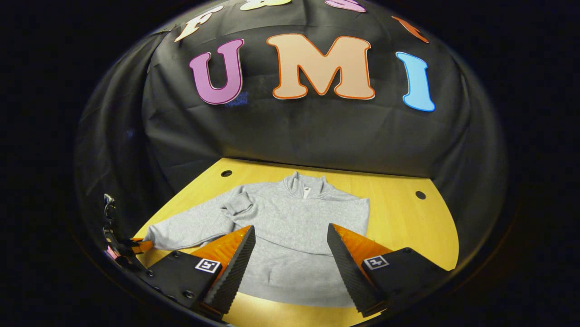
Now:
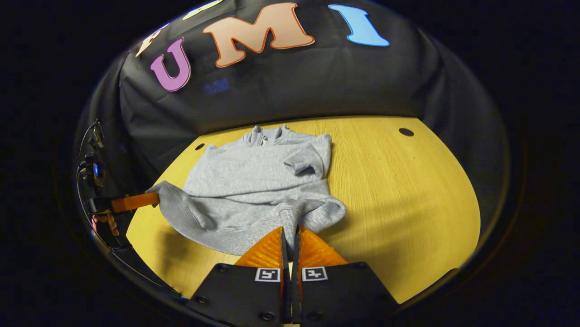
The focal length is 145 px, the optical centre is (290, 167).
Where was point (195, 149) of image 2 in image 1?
[222, 174]
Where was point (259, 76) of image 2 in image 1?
[311, 118]
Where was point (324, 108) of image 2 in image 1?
[359, 164]
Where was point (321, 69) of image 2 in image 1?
[368, 127]
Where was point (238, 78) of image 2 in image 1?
[289, 114]
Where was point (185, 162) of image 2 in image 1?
[209, 186]
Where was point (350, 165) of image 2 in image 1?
[381, 227]
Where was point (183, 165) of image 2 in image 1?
[207, 189]
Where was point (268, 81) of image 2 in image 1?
[317, 127]
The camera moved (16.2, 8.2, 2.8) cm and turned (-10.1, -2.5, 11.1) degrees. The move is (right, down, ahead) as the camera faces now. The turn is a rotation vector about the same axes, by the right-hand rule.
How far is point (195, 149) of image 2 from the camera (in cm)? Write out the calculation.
Match in image 1: (222, 174)
Lens distortion: too large to triangulate
Depth: about 54.1 cm
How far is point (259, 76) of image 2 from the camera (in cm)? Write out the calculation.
Match in image 1: (311, 118)
Lens distortion: too large to triangulate
Depth: about 43.3 cm
